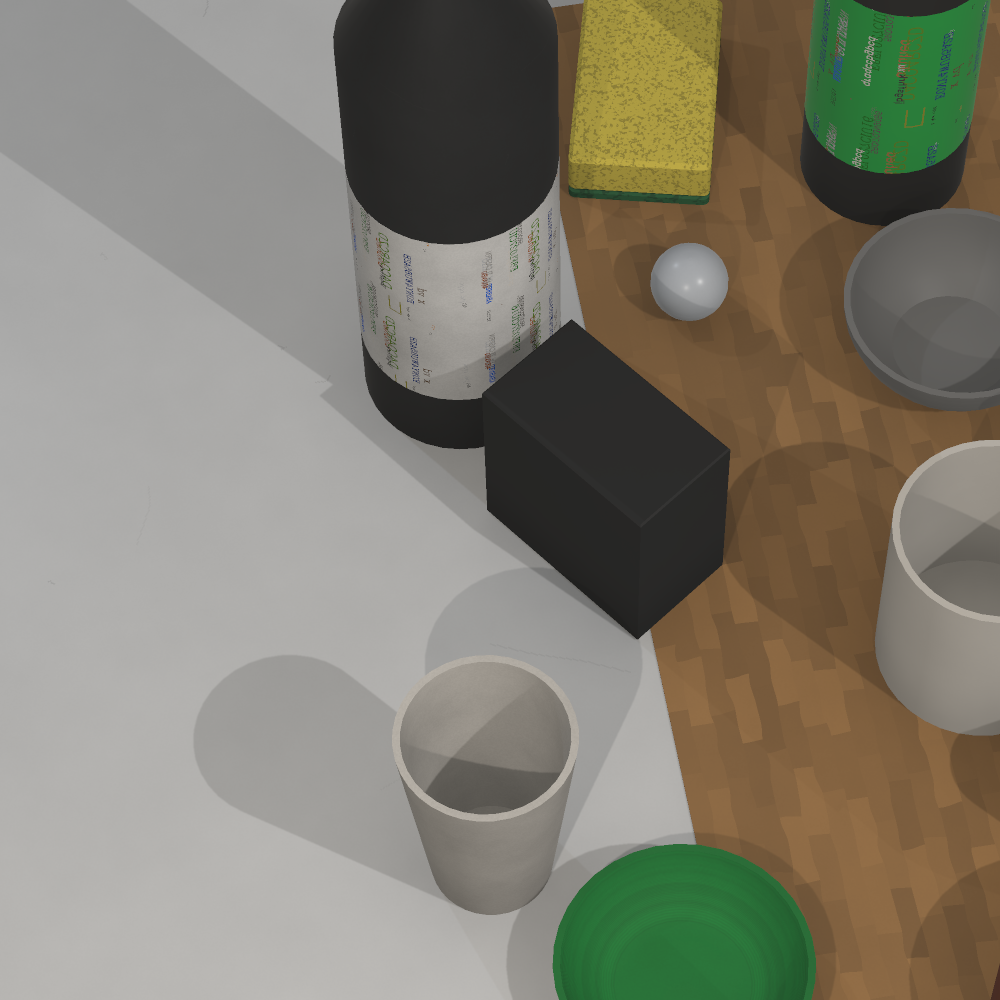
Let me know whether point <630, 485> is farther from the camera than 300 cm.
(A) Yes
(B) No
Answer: (B) No
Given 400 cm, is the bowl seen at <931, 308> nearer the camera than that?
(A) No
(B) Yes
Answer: (B) Yes
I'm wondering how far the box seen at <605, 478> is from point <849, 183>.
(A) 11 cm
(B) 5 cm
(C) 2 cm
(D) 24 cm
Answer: (D) 24 cm
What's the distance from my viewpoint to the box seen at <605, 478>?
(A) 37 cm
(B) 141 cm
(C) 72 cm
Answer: (B) 141 cm
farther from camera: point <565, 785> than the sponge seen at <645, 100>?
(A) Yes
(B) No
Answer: (B) No
